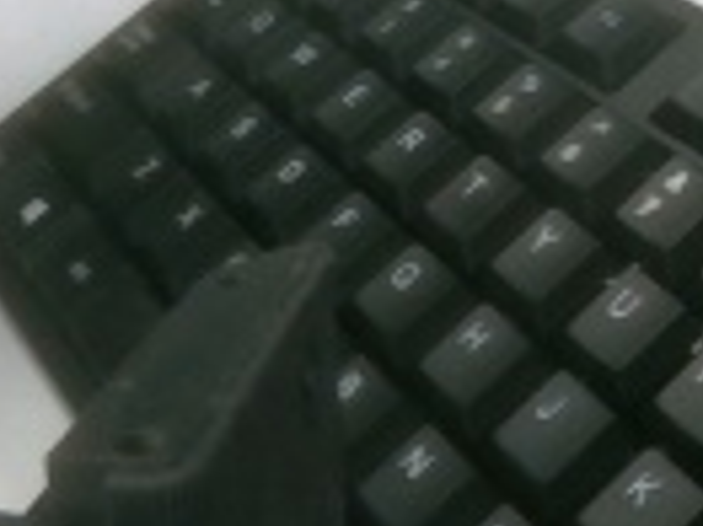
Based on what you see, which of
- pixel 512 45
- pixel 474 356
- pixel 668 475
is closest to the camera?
pixel 668 475

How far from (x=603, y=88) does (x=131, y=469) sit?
14.8cm

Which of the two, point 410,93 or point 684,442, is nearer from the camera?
point 684,442

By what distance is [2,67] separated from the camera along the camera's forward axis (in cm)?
31.8

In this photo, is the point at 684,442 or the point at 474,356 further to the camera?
the point at 474,356

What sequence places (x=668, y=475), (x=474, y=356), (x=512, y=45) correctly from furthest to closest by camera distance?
(x=512, y=45), (x=474, y=356), (x=668, y=475)

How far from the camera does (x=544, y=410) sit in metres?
0.164

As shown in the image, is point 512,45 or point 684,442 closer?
point 684,442

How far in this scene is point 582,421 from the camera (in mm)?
161

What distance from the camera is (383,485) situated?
0.558 ft

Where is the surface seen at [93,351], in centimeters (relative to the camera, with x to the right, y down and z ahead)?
(-4.4, 1.5, 21.6)

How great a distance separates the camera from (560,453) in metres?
0.160

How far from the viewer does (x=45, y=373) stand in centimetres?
24.3

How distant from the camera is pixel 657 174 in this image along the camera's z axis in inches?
7.05

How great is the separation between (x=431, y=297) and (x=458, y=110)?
4.3cm

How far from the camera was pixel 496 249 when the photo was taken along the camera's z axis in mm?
190

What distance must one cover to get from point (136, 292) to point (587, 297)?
0.279ft

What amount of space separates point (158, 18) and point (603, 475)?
0.156m

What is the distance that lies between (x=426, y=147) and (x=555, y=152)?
1.00 inches

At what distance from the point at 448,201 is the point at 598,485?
0.193 ft

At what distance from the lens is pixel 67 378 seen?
0.220 m

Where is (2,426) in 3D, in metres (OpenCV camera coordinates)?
(-0.065, 0.031, 0.240)

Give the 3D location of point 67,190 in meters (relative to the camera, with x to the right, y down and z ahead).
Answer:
(-0.055, -0.015, 0.246)
